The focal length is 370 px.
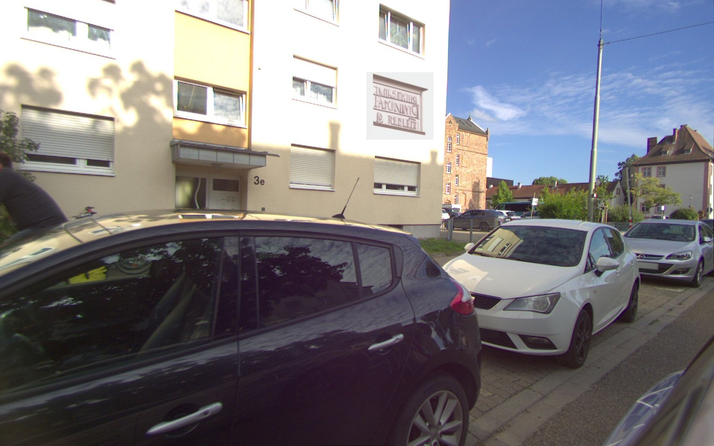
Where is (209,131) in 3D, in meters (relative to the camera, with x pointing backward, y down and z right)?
(-10.67, -2.43, -4.11)

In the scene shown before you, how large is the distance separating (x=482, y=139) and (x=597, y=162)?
59.6 m

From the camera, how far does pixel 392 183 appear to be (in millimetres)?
14885

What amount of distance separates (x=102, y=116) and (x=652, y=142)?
92.2 m

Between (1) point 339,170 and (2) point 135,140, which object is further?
(1) point 339,170

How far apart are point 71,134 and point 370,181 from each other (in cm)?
889

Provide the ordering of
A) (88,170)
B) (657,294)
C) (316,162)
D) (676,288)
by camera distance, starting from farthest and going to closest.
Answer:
(316,162)
(88,170)
(676,288)
(657,294)

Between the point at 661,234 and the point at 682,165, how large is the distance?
76.1m

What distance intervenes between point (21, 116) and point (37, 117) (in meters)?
0.28

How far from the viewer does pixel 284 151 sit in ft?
38.4

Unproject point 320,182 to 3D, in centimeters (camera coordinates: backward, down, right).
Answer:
(-1264, -119, -109)

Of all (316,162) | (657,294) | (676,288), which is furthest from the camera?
(316,162)

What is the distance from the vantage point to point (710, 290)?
7883mm

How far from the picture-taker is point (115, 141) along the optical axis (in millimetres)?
9096

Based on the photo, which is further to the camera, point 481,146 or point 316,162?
point 481,146

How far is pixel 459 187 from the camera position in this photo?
71805 mm

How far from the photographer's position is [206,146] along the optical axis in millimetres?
9146

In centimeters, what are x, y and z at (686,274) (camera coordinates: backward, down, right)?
(-809, 117, 733)

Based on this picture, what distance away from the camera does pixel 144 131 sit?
9.41m

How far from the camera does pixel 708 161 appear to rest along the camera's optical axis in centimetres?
6355

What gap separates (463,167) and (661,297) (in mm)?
68333

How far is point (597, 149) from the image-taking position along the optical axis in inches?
760

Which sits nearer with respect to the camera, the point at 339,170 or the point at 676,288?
the point at 676,288
